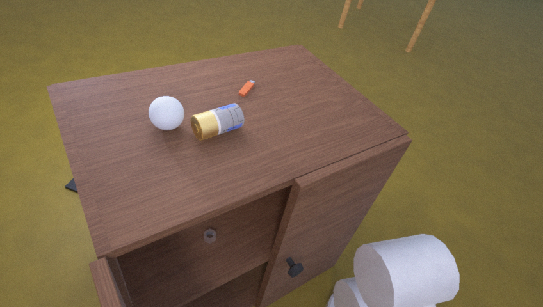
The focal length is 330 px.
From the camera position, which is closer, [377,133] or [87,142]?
[87,142]

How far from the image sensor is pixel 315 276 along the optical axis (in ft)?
2.441

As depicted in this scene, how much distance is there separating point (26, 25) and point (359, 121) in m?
1.456

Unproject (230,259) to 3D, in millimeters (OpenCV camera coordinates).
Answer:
(-65, 170, 524)

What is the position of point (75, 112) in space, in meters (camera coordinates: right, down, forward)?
(-0.251, -0.052, 0.420)

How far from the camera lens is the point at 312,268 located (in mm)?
682

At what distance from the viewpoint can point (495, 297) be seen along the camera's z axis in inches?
30.95

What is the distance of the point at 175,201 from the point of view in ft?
1.147

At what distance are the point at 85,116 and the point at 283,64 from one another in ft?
1.085

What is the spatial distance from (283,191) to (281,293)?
222mm

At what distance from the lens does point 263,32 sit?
62.94 inches

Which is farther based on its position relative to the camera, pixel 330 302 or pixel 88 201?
pixel 330 302

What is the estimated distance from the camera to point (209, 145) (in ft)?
1.366

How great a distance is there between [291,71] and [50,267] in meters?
0.627

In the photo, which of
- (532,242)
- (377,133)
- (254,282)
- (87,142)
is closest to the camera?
(87,142)

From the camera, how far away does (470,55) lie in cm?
179.7

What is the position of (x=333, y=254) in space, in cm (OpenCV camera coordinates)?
(13.3, 21.5, 69.9)

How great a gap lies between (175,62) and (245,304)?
3.176 ft

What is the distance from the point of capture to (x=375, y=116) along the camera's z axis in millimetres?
520

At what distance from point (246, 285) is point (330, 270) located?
0.667 feet

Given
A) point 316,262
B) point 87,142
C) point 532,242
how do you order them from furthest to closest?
point 532,242 > point 316,262 > point 87,142

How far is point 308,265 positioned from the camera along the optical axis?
64.5 cm

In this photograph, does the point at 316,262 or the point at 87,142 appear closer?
the point at 87,142
